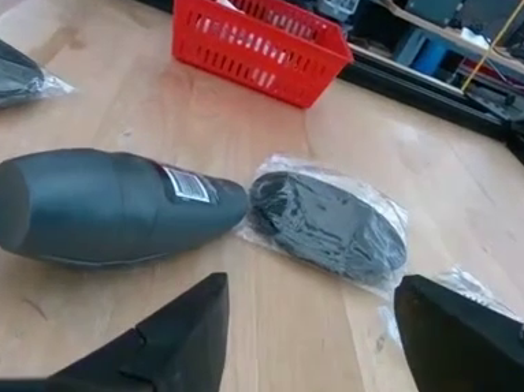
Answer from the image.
> What distance is the dark grey tapered tube from the camera at? [cm]
15.9
> If the gripper were to line up with the dark grey tapered tube, would it shift left or right?
left
> In the wrist cam view, is the dark grey tapered tube up or down from where the gripper points, and by how much? [cm] Use signs: + is up.
+0.1
